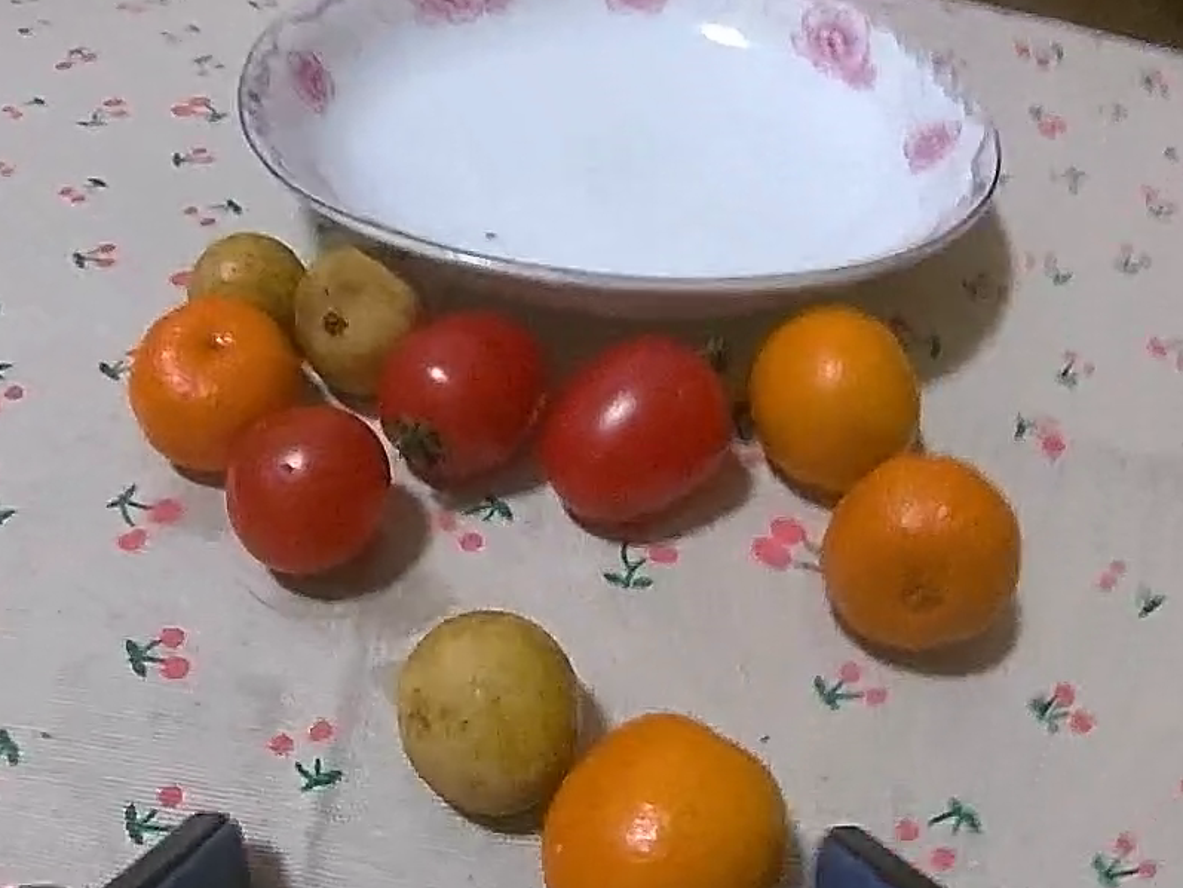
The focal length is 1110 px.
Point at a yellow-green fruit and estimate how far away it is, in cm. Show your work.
Position in the image: (484, 685)
Edges: (488, 611), (488, 817)
Apparent span = 817 - 611 = 206 px
Real span ≈ 3.0 cm
Depth = focal length × real span / apparent span = 1110 × 3.0 / 206 = 16.2 cm
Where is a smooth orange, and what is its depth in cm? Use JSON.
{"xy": [667, 824], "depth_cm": 13.9}
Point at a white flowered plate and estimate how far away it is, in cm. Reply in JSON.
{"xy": [600, 121], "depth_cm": 28.1}
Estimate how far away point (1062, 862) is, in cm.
16.6
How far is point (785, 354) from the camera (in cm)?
19.7
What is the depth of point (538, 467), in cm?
21.0
